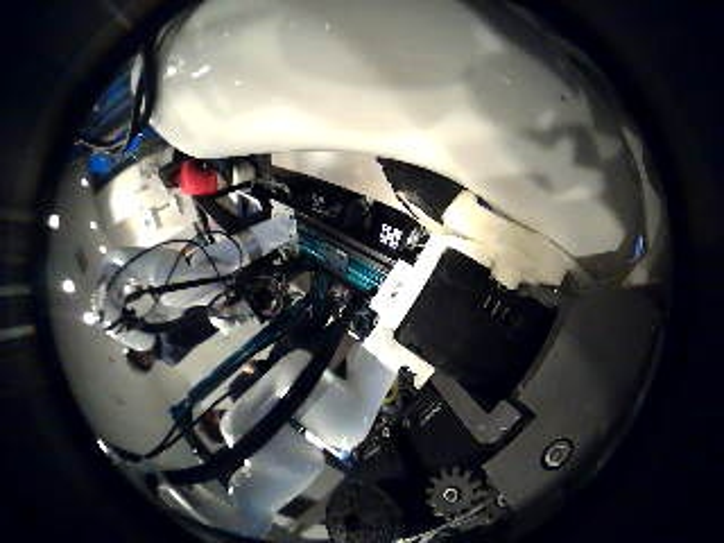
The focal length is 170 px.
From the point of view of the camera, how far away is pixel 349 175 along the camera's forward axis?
0.382 metres

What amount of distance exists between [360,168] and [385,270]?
242mm

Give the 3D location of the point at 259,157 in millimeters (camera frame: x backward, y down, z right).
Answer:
(-1498, -1208, -1096)

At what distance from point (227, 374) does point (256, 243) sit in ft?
1.518

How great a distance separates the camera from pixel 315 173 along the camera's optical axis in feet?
1.426

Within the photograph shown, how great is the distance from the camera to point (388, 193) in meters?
0.353

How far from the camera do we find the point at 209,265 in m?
0.338

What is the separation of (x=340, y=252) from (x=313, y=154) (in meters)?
0.280

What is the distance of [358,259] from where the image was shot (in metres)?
0.438

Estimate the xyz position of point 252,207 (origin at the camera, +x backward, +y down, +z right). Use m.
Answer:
(-0.862, -0.351, -0.620)

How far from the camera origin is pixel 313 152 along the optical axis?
1.318 feet

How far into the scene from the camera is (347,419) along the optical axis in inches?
7.68

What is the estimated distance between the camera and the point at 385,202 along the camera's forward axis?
36.7 cm

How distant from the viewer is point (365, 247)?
0.402 metres

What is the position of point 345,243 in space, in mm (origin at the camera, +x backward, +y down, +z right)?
(-441, -63, -37)
